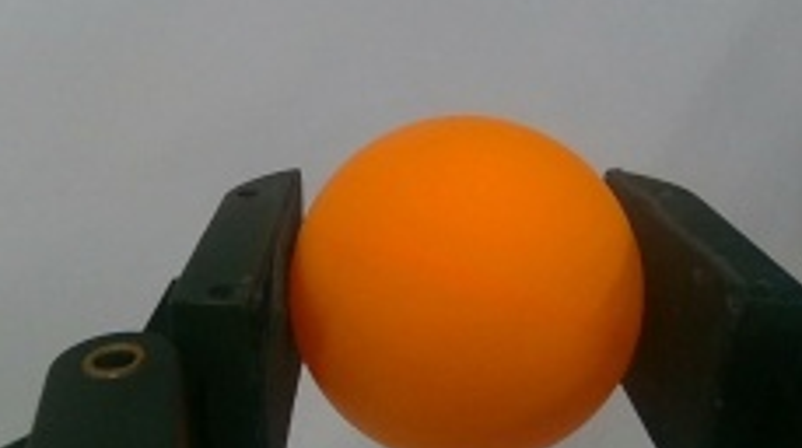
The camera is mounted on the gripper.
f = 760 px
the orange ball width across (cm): 4.1
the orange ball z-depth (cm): 8.1
